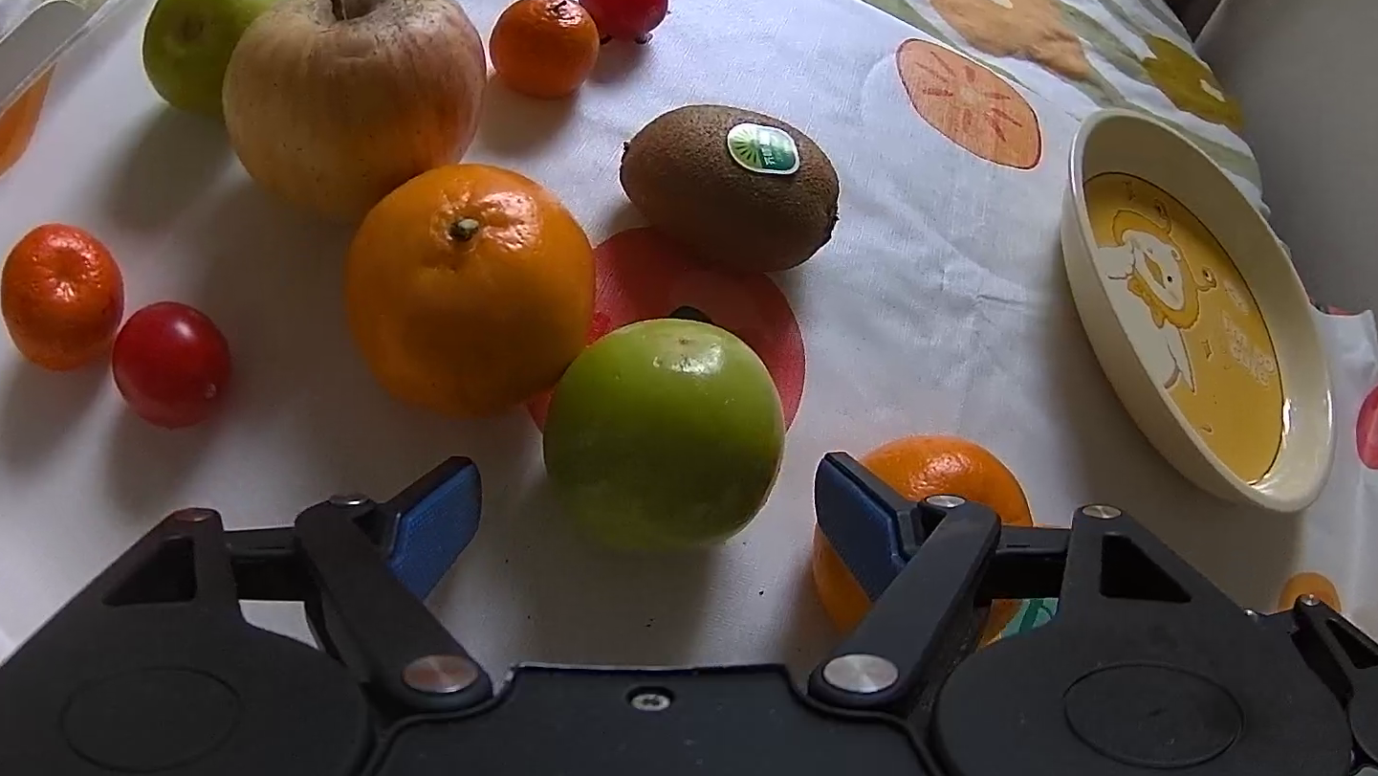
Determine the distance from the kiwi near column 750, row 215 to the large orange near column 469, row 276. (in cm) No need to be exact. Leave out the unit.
8
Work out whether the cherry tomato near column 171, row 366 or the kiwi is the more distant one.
kiwi
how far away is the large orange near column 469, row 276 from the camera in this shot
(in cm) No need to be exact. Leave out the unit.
14
